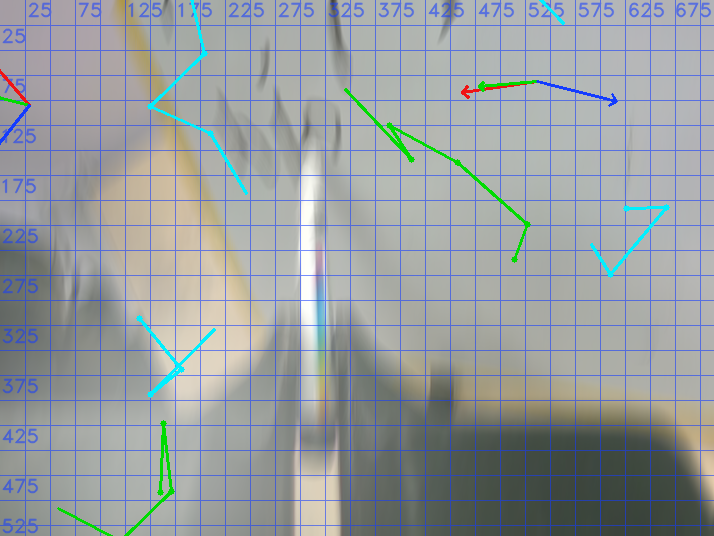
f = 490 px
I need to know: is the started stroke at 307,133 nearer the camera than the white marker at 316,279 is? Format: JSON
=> {"value": false}
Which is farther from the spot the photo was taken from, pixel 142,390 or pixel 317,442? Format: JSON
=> {"value": "pixel 142,390"}
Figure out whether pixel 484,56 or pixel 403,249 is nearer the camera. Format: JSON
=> {"value": "pixel 484,56"}
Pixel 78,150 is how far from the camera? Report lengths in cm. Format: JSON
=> {"value_cm": 53.9}
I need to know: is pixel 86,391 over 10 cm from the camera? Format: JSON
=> {"value": true}
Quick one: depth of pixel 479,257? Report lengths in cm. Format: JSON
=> {"value_cm": 21.8}
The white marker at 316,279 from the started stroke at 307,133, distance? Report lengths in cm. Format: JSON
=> {"value_cm": 8.6}
